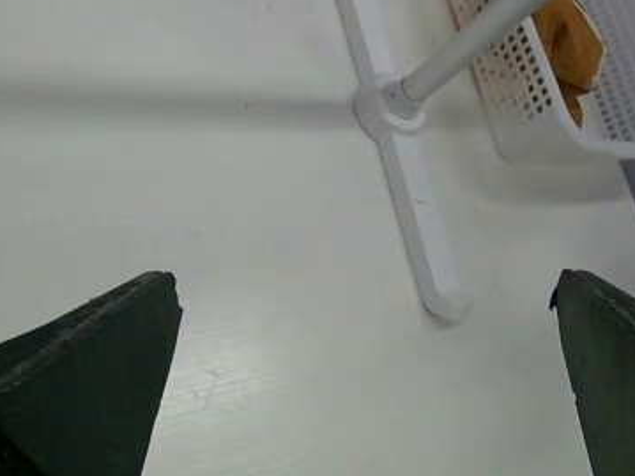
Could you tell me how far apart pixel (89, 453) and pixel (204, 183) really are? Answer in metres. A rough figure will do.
The distance from pixel (89, 453) to pixel (204, 183) is 0.36 metres.
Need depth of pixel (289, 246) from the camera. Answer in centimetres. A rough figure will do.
Along the camera's viewing axis, pixel (289, 246) is 49 centimetres out.
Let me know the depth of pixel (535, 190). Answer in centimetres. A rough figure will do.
Pixel (535, 190) appears at a camera distance of 67 centimetres.
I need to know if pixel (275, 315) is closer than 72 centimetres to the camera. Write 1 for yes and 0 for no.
1
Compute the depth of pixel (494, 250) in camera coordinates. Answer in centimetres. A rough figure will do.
Measured from the camera, pixel (494, 250) is 61 centimetres away.
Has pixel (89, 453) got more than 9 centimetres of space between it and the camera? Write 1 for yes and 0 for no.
1
